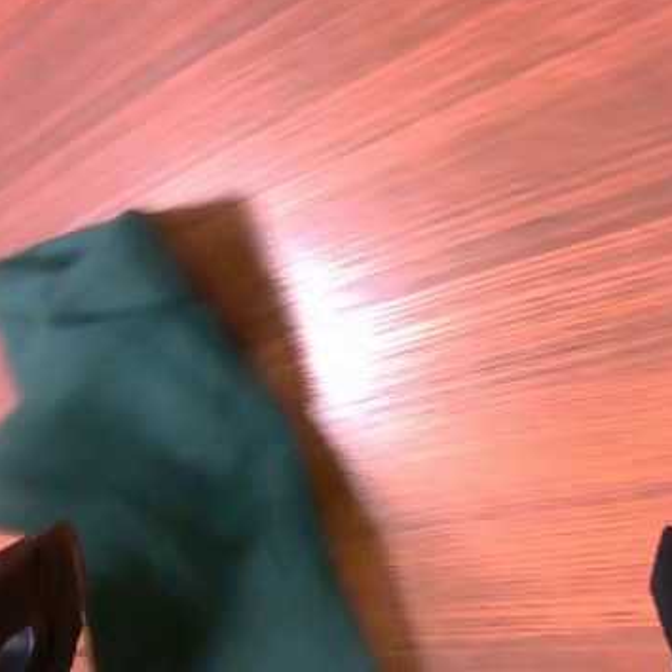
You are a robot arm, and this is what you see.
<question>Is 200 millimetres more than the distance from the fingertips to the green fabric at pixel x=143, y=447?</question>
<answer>Nope.</answer>
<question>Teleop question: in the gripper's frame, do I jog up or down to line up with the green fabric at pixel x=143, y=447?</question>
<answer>Down.</answer>
